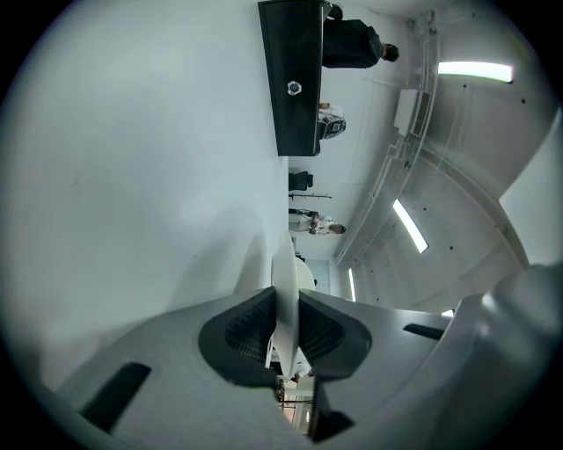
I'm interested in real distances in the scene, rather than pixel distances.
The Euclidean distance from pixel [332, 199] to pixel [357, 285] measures 3.84 m.
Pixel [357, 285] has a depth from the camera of 4.83 m.
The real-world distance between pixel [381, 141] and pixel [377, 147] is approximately 0.15 m.
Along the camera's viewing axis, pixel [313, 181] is 3.43 m out.
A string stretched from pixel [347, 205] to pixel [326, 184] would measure 1.02 m.
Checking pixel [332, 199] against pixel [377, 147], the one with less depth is pixel [377, 147].
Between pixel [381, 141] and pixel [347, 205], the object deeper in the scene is pixel [347, 205].
